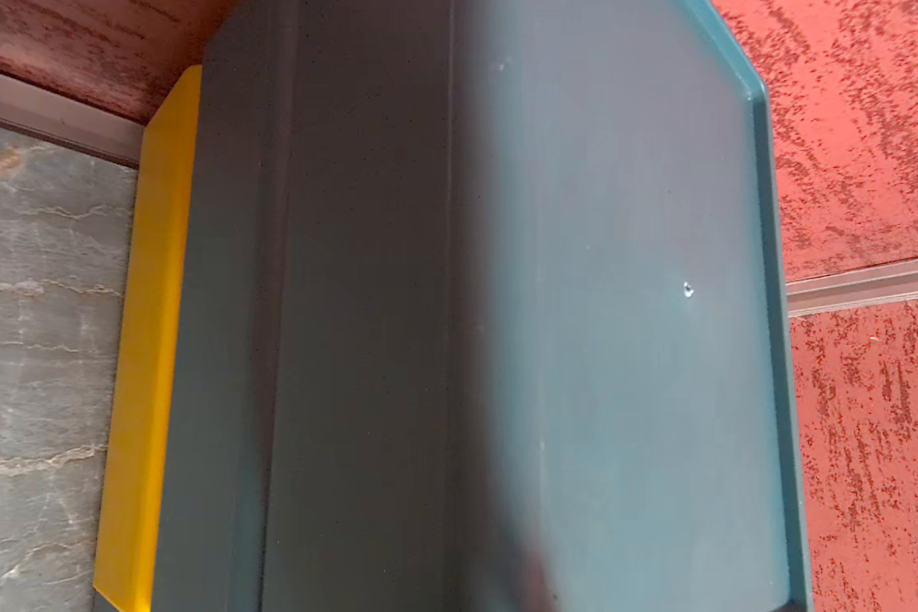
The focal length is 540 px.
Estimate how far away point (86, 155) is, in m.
0.257
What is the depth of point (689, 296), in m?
0.154
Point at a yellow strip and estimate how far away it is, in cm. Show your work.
Position in the image: (153, 288)
Opposite edges: (120, 611), (174, 87)
Apparent size = sqrt((174 - 120)**2 + (611 - 87)**2) = 527 px
Actual size ~ 19.7 cm
Depth = focal length * actual size / apparent size = 540 * 19.7 / 527 = 20.2 cm
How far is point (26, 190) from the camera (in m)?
0.239
